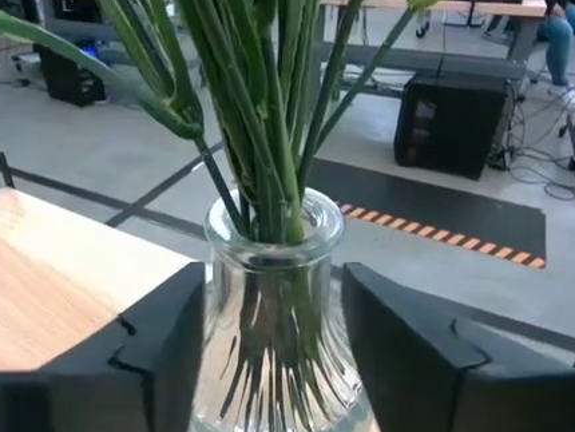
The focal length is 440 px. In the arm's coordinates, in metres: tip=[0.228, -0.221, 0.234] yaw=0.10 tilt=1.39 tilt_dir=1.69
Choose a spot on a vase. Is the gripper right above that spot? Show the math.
Vase: at (281, 403)
Going straight down, the gripper lands at: (284, 285)
Error right in the image ≈ -0.003 m
Error up in the image ≈ -0.017 m
Image right, in the arm's axes = (cos(yaw), sin(yaw)) = (cos(0.10), sin(0.10)) = (0.995, 0.100)
Image up, in the arm's axes = (-sin(yaw), cos(yaw)) = (-0.100, 0.995)
Move = error right × image right + error up × image up = -0.003 × (0.995, 0.100) + (-0.017) × (-0.100, 0.995) = (-0.001, -0.017) m
Target = tip + move = (0.228, -0.221) + (-0.001, -0.017) = (0.227, -0.238) m
Length of the move = √((-0.001)² + (-0.017)²) = 0.017 m
Lined up (within 0.02 m)? 0.017 < 0.02, so yes
